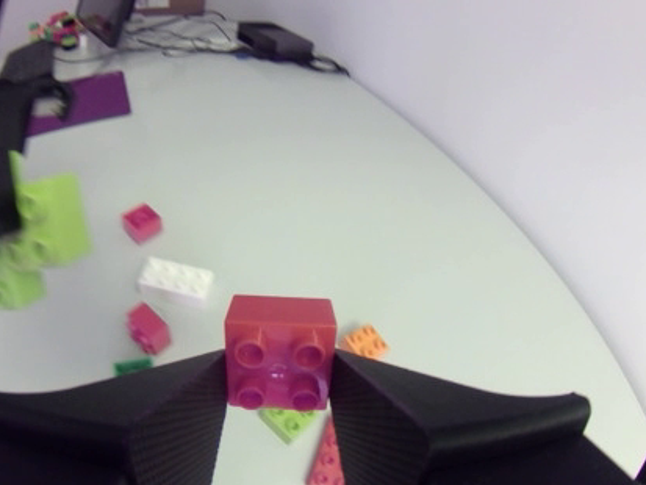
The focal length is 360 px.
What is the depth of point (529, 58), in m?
0.400
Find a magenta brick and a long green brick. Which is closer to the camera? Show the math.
Magenta brick: pixel (277, 327), depth ≈ 9.6 cm
Long green brick: pixel (288, 423), depth ≈ 24.0 cm
Comparison: 9.6 < 24.0
Closer to the camera: magenta brick
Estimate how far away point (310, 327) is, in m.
0.096
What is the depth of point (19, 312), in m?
0.270
